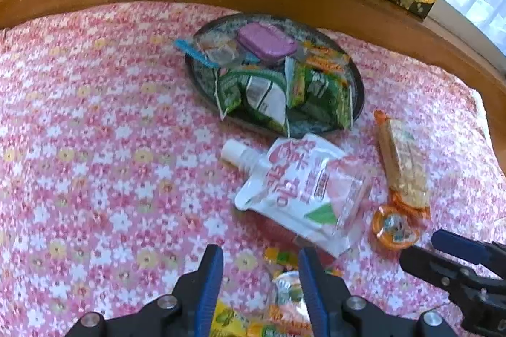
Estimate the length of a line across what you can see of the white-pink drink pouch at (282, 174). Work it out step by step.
Real span ≈ 10.1 cm
Edge pixels: (224, 145), (363, 215)
Span in the image = √((363 - 224)² + (215 - 145)²) = 156 px
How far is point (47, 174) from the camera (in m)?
0.138
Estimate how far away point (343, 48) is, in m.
0.269
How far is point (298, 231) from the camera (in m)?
0.140
